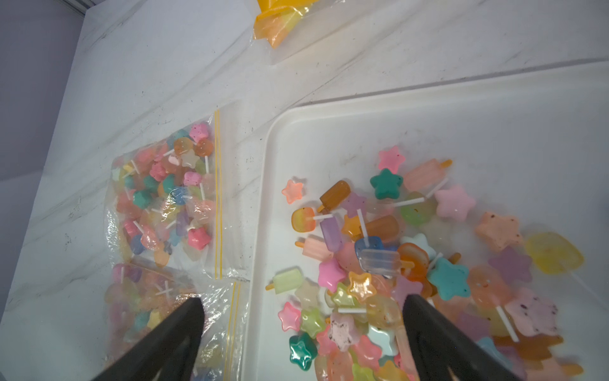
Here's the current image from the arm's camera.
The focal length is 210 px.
Input: After going 70 mm forward, am I still short of the white tray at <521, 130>?
Output: Yes
Input: Along the gripper's pointing direction, how far is the fingertip plane from the ziploc bag at <147, 291>, in millimetres? Just the number.
Output: 108
Input: Am I to the right of the ziploc bag at <147, 291>, meaning I should slide left?
Output: Yes
Input: Is the white tray located on the left relative to the gripper in this image?
Output: No
Input: In the wrist-mounted camera's frame, is an up or a down shift needed to point at the white tray?
Output: up
